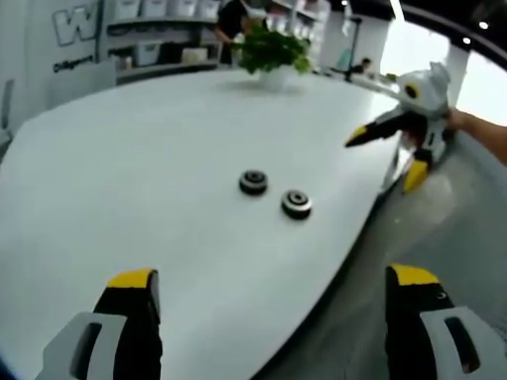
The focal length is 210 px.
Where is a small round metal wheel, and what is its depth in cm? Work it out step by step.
Position in the image: (295, 201)
Opposite edges: (282, 204), (311, 204)
Size in pixels = 311 - 282 = 29 px
Real size: about 4.0 cm
Depth = focal length * real size / size in pixels = 210 * 4.0 / 29 = 29.0 cm
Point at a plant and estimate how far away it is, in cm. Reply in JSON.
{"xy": [266, 50], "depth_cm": 78.1}
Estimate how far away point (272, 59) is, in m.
0.804
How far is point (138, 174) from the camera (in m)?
0.305
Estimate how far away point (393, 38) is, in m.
3.523
